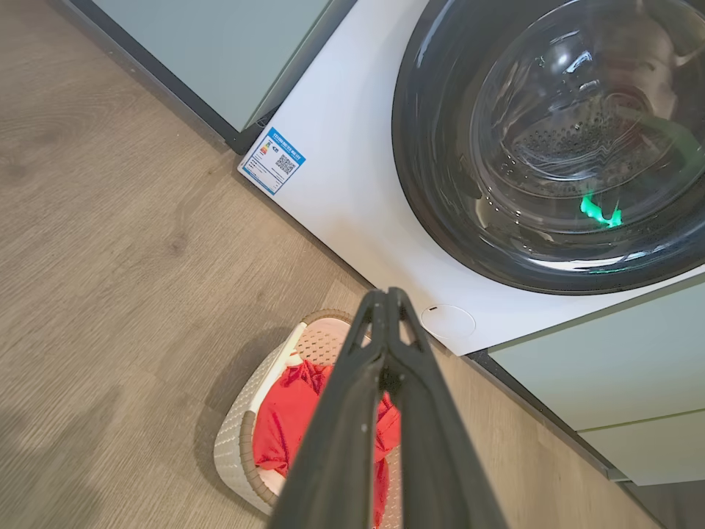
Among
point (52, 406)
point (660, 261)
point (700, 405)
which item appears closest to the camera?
point (52, 406)

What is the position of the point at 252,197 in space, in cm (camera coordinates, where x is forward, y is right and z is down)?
(67.3, -17.8, -12.2)

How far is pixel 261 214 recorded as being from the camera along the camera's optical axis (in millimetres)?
668

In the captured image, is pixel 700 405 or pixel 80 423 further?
pixel 700 405

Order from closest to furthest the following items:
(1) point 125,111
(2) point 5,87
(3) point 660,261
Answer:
(3) point 660,261 < (2) point 5,87 < (1) point 125,111

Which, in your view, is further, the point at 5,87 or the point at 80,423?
the point at 5,87

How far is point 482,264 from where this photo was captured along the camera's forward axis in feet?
1.79

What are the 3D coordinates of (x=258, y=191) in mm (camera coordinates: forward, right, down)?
(686, -171, -136)

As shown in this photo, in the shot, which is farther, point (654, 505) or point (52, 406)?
point (654, 505)

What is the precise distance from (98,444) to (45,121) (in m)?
0.43

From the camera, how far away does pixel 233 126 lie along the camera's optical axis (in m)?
0.60

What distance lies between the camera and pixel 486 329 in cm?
71.0

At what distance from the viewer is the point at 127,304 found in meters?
0.48

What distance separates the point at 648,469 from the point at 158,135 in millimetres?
1495

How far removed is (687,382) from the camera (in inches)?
26.21

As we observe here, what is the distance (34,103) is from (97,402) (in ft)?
1.36

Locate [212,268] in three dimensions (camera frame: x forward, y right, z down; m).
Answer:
(0.570, -0.209, 0.006)

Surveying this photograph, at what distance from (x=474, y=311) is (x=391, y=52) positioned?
1.557 ft

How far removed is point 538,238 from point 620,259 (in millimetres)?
117

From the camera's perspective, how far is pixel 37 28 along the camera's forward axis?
55.8 cm

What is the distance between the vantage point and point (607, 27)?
339 mm

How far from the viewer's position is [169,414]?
1.495 feet

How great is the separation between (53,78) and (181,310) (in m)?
0.39
